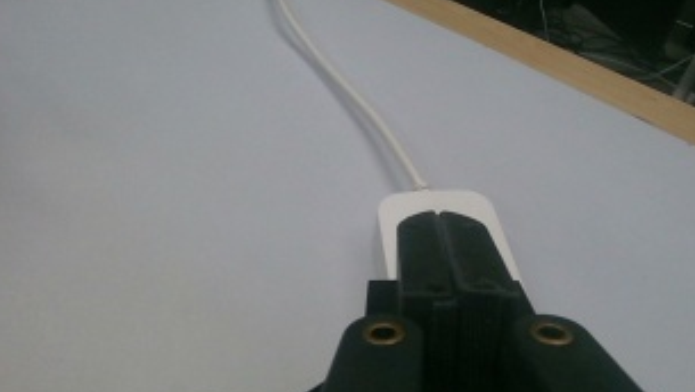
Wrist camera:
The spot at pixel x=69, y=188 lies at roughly 0.32 m from the camera.
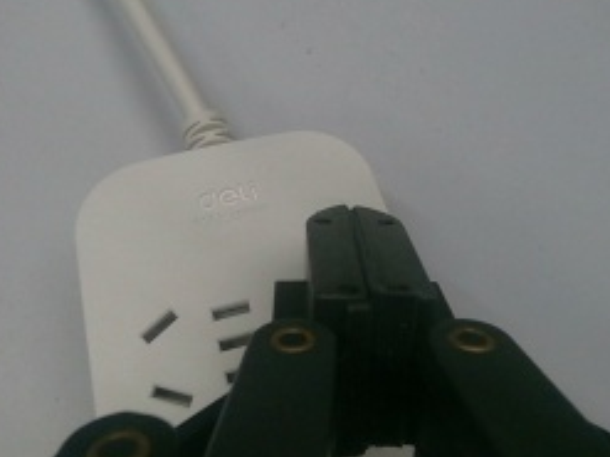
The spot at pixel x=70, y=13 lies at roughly 0.18 m from the camera.
